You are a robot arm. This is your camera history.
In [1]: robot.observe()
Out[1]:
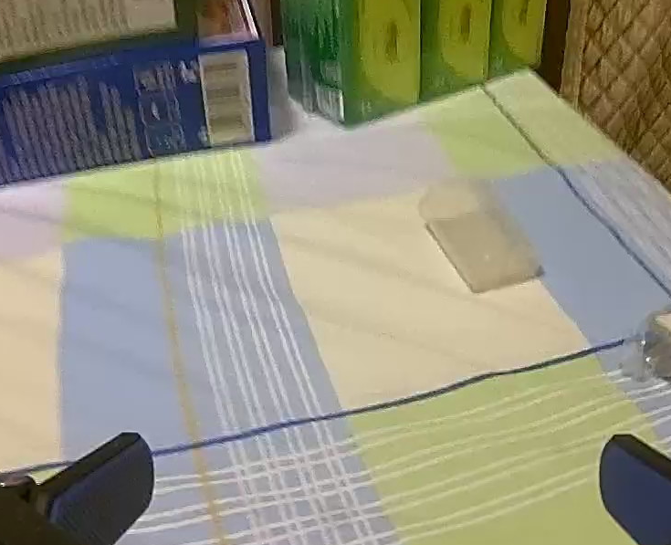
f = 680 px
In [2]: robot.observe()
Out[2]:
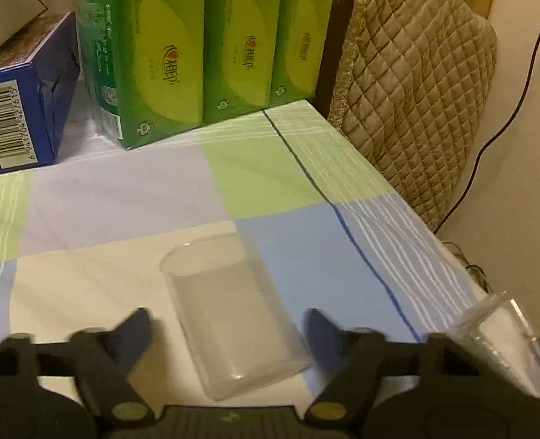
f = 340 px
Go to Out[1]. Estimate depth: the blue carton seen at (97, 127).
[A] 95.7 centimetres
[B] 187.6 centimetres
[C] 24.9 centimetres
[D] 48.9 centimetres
[D] 48.9 centimetres
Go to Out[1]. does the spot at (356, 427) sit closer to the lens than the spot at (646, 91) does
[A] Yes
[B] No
[A] Yes
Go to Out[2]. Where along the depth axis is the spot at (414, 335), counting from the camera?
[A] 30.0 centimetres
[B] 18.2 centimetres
[B] 18.2 centimetres
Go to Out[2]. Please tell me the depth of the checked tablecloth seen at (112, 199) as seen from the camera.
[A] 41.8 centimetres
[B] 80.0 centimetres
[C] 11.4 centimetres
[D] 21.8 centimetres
[D] 21.8 centimetres
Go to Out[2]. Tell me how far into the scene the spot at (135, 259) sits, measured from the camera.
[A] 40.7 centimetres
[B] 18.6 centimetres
[B] 18.6 centimetres
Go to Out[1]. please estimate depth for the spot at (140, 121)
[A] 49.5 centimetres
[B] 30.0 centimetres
[A] 49.5 centimetres
